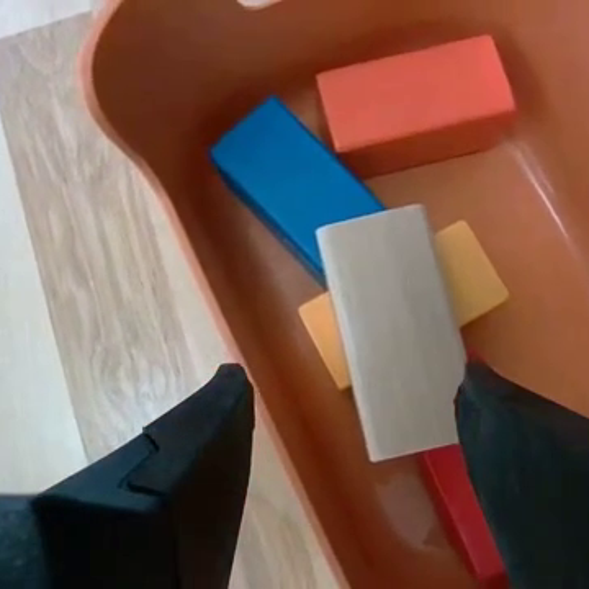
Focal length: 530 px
(1) Measure longest side of the orange-red block located at <418, 105>.
Solution: The span of the orange-red block located at <418, 105> along its longest direction is 6.1 cm.
(2) Jaw opening for the orange-red block located at <418, 105>?
Solution: The physical width of the orange-red block located at <418, 105> comes out to 3.7 cm.
(3) how far away is the orange-red block located at <418, 105> from the camera in this shot
Solution: The camera depth at the orange-red block located at <418, 105> is 17.3 cm.
